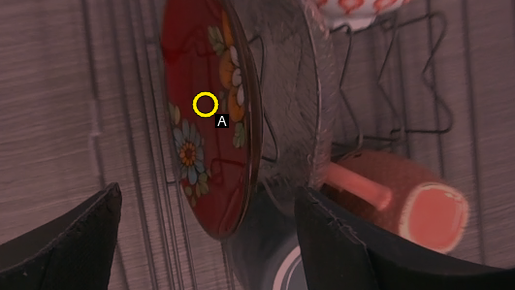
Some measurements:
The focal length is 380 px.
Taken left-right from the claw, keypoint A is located 0.5 centimeters left.
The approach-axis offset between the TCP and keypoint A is 9.0 centimeters.
